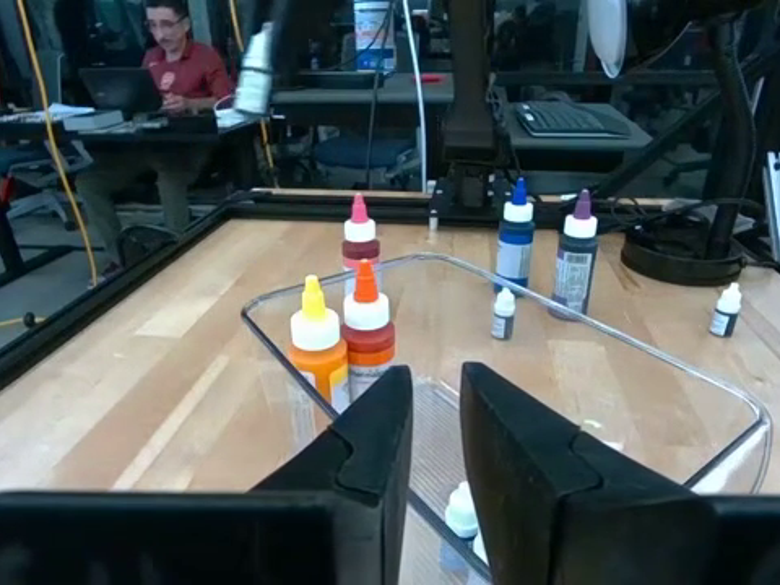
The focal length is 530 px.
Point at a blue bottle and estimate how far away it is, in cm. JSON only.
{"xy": [519, 212], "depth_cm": 49.6}
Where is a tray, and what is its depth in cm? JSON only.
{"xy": [667, 413], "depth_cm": 37.4}
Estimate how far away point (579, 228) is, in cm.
46.5
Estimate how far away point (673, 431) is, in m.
0.36
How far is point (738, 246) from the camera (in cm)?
59.2
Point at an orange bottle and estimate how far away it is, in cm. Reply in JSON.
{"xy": [319, 346], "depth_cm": 30.0}
